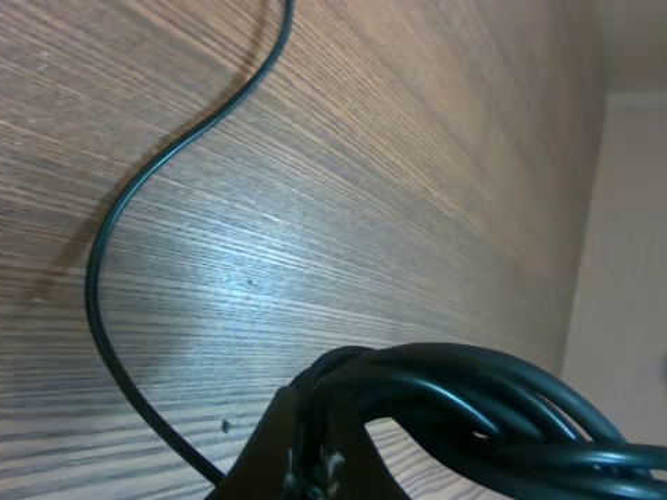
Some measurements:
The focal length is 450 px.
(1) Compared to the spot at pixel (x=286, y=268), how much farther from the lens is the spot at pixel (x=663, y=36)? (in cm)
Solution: 47.5
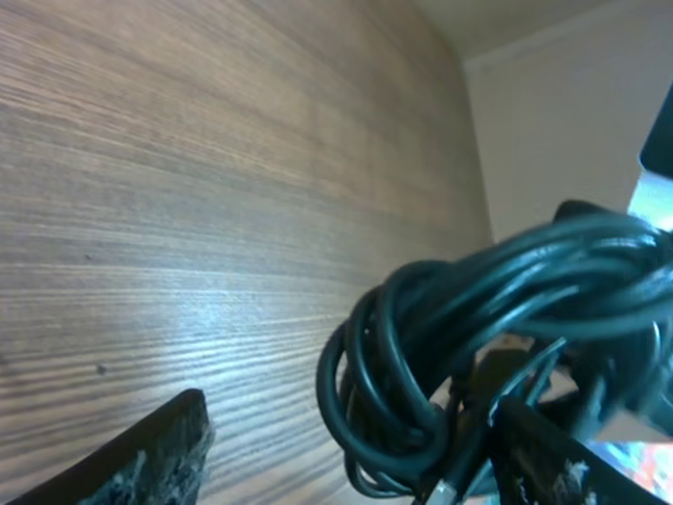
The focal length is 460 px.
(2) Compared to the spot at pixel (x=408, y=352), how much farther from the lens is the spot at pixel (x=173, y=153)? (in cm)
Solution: 21.6
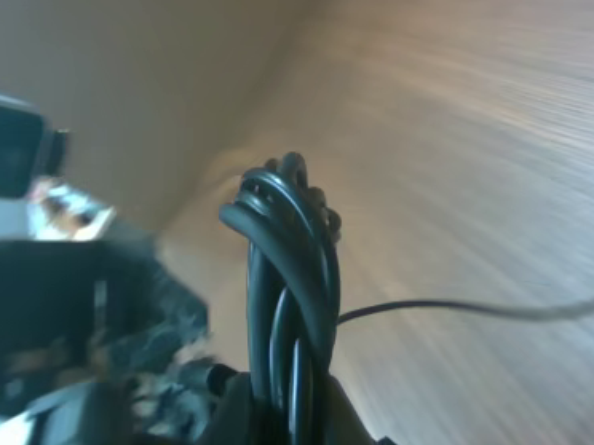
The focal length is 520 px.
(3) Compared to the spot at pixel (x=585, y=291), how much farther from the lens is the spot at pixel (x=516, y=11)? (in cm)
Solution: 14.3
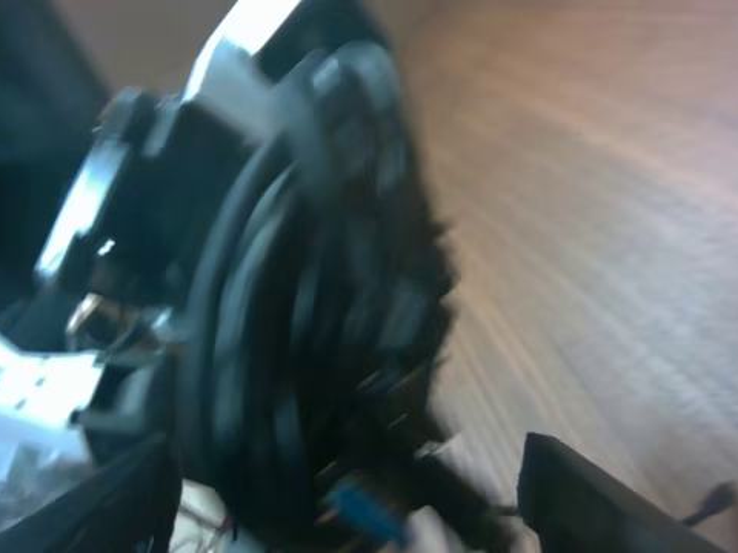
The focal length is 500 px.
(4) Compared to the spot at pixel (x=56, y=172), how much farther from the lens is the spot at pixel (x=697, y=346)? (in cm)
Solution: 5.6
